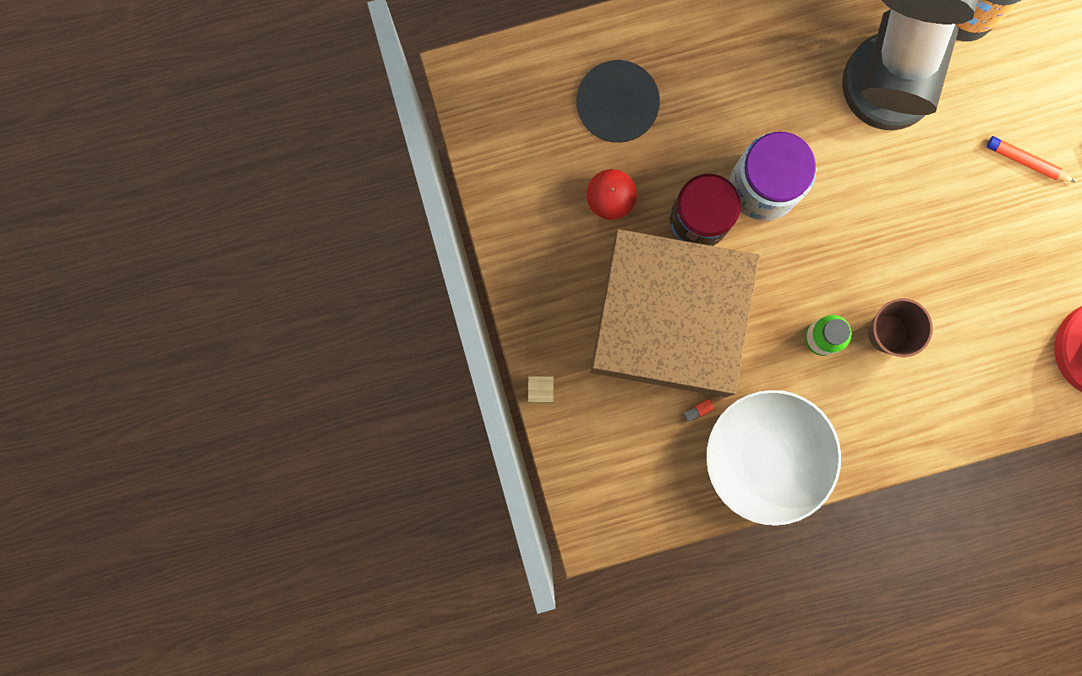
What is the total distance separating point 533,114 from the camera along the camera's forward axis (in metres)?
1.853

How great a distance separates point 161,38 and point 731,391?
1.270 m

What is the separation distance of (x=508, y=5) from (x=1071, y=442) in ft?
3.832

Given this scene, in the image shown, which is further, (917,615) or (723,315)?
(917,615)

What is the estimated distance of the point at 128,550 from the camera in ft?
7.948

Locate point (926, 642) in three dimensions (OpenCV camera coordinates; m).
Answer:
(0.619, 0.490, 2.410)

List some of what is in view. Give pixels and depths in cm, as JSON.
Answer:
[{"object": "coaster", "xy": [618, 100], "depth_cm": 185.0}, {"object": "can", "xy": [705, 209], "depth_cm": 173.2}]

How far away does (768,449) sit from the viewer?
1.816 metres

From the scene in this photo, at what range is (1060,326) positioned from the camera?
1.824 meters

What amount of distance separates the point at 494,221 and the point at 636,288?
21.6 cm

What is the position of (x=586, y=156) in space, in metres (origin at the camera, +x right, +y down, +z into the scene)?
(0.056, -0.224, 1.848)

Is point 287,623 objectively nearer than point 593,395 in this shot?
No

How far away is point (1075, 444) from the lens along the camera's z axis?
2.435m

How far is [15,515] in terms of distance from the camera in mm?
2427

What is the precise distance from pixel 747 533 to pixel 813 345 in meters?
0.705

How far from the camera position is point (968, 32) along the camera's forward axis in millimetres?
1823

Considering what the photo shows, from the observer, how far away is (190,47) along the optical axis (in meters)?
2.487

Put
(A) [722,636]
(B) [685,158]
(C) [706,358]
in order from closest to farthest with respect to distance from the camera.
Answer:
1. (C) [706,358]
2. (B) [685,158]
3. (A) [722,636]
